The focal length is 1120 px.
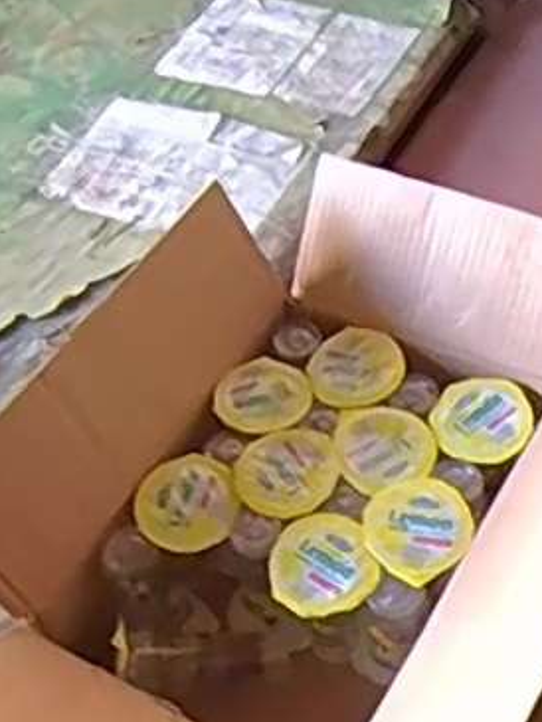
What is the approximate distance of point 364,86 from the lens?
1.190 m

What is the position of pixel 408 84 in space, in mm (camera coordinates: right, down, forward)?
(150, -302, 1204)

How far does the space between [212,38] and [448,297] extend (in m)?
0.581

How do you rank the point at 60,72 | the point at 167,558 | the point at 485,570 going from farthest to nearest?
the point at 60,72 > the point at 167,558 > the point at 485,570

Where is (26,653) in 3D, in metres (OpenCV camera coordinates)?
(-0.154, 0.184, 0.721)

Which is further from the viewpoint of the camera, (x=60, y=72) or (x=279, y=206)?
(x=60, y=72)

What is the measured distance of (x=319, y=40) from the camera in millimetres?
1255

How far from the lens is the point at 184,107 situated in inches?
47.31

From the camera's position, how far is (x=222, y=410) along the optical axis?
32.83 inches

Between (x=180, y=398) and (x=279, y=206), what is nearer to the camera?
(x=180, y=398)

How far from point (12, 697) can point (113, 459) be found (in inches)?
6.87

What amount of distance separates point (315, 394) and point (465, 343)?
12.0 centimetres

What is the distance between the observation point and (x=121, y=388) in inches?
30.35

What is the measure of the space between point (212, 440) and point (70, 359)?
142mm

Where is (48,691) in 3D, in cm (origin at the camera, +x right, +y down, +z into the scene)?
(-13.4, 19.9, 69.0)

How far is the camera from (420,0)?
1270 mm

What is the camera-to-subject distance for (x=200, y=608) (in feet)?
2.829

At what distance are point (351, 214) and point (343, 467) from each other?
0.636 feet

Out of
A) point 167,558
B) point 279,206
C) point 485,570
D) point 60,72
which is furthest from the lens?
point 60,72

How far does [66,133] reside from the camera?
119.5 cm

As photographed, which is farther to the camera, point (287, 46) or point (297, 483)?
point (287, 46)

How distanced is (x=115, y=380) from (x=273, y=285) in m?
0.175

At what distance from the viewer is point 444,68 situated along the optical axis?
122.9 centimetres
